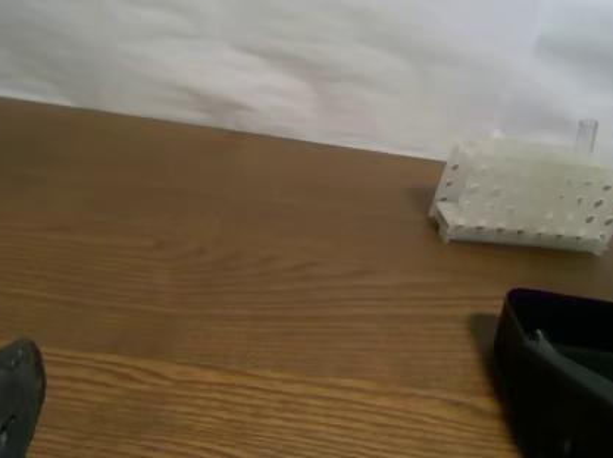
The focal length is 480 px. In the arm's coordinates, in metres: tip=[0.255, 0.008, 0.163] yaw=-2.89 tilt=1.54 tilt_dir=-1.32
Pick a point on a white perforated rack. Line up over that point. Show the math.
White perforated rack: pixel (525, 194)
Going straight down, the gripper lands: below the picture
Offset right in the picture ≈ 0.240 m
Offset up in the picture ≈ 0.350 m
Picture right, in the arm's axes = (cos(yaw), sin(yaw)) = (cos(-2.89), sin(-2.89)) = (-0.969, -0.249)
Picture up, in the arm's axes = (-sin(yaw), cos(yaw)) = (0.249, -0.969)
Move = offset right · picture right + offset up · picture up = 0.240 · (-0.969, -0.249) + 0.350 · (0.249, -0.969) = (-0.145, -0.399) m
Goal = tip + move = (0.255, 0.008) + (-0.145, -0.399) = (0.110, -0.391) m
Length of the move = √((-0.145)² + (-0.399)²) = 0.425 m
Already lined up (within 0.02 m)? 0.425 ≥ 0.02, so no
